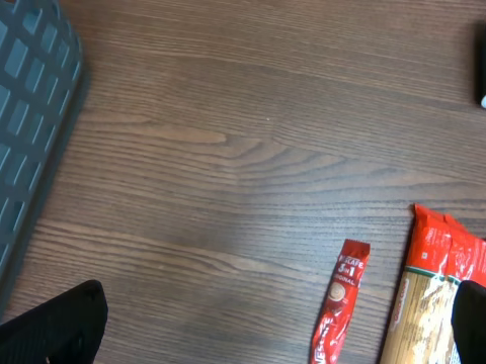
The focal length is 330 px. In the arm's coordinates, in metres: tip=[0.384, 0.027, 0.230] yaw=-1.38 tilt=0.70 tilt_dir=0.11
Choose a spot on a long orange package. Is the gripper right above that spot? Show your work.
Long orange package: at (328, 340)
Going straight down, the gripper lands at: (258, 275)
Error right in the picture: about 0.067 m
Error up in the picture: about -0.058 m
Picture right, in the arm's axes = (cos(yaw), sin(yaw)) = (cos(-1.38), sin(-1.38)) = (0.190, -0.982)
Picture up, in the arm's axes = (-sin(yaw), cos(yaw)) = (0.982, 0.190)
Move = error right * picture right + error up * picture up = 0.067 * (0.190, -0.982) + (-0.058) * (0.982, 0.190) = (-0.044, -0.077) m
Goal = tip + move = (0.384, 0.027) + (-0.044, -0.077) = (0.340, -0.050) m
Distance to move = sqrt((-0.044)^2 + (-0.077)^2) = 0.089 m
Lined up (within 0.02 m)? 0.089 >= 0.02, so no
